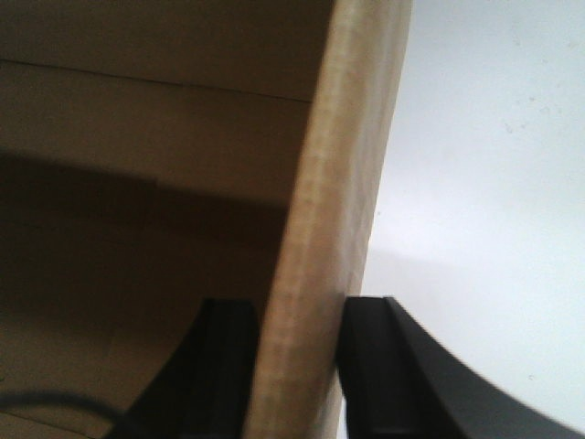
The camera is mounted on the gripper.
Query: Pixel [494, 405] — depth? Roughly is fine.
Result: approximately 0.07 metres
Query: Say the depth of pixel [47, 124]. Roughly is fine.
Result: approximately 0.37 metres
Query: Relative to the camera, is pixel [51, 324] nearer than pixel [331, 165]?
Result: no
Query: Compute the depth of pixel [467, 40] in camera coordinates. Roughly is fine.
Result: approximately 0.44 metres
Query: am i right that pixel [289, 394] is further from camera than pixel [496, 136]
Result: no
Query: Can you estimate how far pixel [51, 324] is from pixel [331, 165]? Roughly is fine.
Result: approximately 0.32 metres
